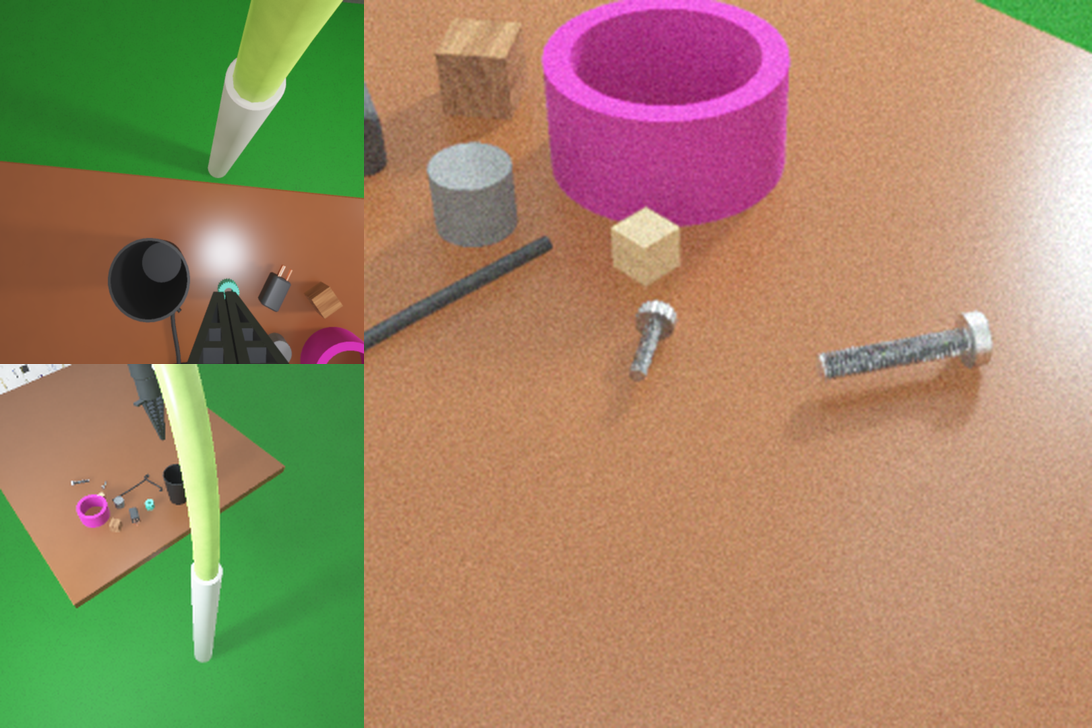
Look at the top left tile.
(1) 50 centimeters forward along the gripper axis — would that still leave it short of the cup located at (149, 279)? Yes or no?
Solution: No
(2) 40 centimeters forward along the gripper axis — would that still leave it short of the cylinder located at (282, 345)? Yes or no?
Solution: No
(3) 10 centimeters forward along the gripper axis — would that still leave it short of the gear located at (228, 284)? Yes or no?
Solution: Yes
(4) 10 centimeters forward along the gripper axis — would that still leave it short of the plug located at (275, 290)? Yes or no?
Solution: Yes
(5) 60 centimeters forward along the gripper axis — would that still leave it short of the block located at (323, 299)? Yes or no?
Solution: No
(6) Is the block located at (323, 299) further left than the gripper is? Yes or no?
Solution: No
